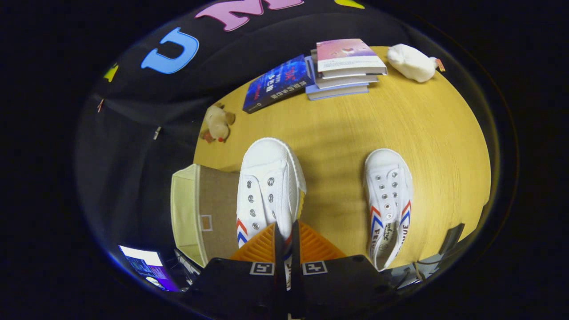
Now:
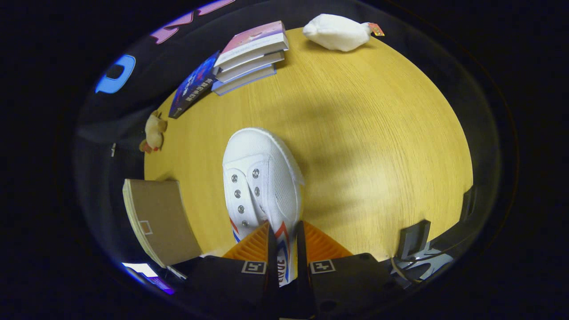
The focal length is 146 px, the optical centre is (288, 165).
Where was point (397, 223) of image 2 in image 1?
[445, 227]
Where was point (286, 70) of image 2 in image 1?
[376, 91]
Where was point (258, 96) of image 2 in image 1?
[356, 109]
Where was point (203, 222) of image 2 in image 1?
hidden
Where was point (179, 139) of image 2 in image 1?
[255, 134]
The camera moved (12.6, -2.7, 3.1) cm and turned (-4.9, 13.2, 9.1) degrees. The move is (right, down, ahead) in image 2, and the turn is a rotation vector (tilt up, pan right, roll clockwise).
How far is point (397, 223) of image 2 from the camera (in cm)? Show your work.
Same point in image 1: (445, 227)
Lens distortion: too large to triangulate
Estimated depth: about 16.8 cm
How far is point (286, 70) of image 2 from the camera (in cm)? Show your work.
Same point in image 1: (376, 91)
Lens distortion: too large to triangulate
Estimated depth: about 25.8 cm
